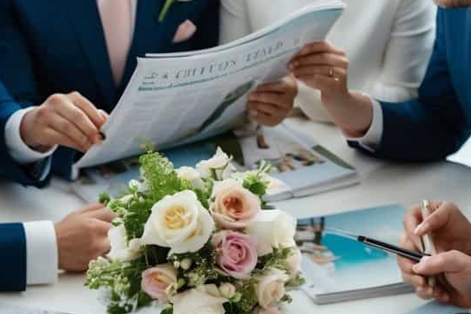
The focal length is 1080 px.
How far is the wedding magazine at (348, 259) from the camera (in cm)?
187.4
